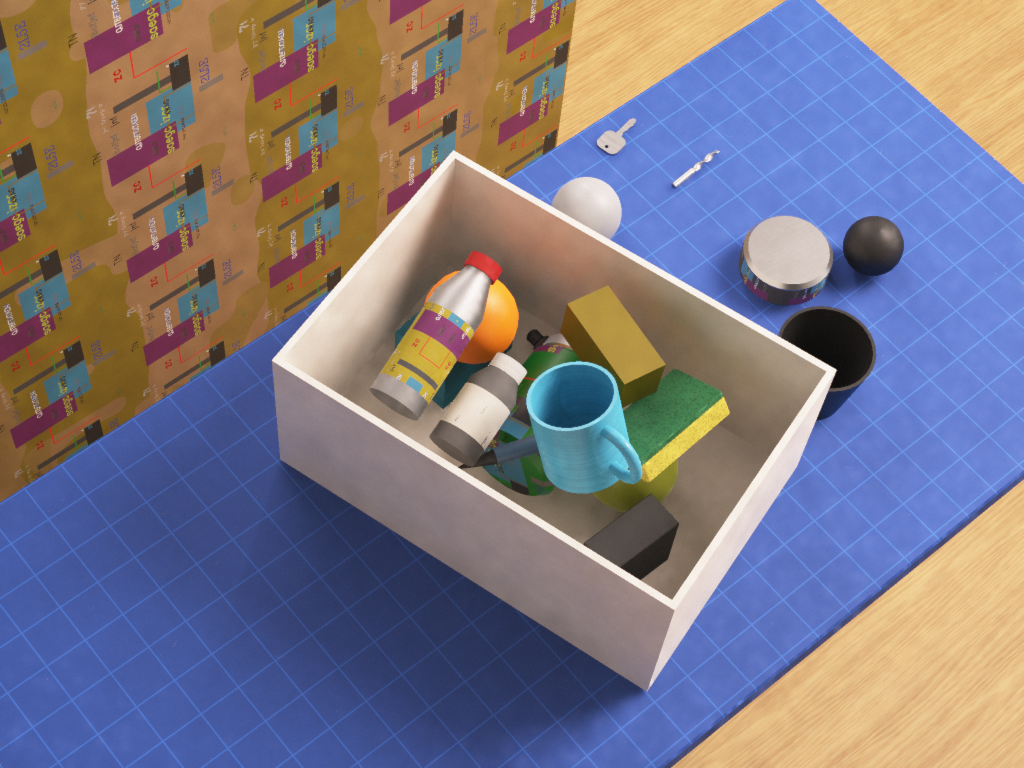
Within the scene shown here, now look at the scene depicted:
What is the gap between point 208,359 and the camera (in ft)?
8.011

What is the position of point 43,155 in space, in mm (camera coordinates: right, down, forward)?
(-466, -227, 1913)

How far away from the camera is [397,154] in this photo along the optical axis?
94.07 inches

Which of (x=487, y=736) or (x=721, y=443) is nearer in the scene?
(x=487, y=736)

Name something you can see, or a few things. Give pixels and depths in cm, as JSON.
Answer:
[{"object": "ball", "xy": [590, 205], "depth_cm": 177.6}, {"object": "box", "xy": [637, 538], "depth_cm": 159.4}]

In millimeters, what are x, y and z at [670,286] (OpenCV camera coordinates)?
(133, -82, 1617)

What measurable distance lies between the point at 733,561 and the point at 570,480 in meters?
0.208

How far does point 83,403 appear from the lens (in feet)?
7.585

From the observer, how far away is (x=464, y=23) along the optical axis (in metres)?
2.272

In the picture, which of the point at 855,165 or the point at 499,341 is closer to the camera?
the point at 499,341

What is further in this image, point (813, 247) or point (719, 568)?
point (813, 247)

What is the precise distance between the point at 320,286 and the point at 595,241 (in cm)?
92.8

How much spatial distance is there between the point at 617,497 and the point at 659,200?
14.14 inches

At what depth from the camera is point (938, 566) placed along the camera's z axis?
2.611 m

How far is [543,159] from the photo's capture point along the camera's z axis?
1.879 meters

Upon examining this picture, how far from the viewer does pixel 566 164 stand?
73.92 inches

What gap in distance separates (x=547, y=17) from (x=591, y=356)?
2.957 feet

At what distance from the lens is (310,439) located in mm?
1623
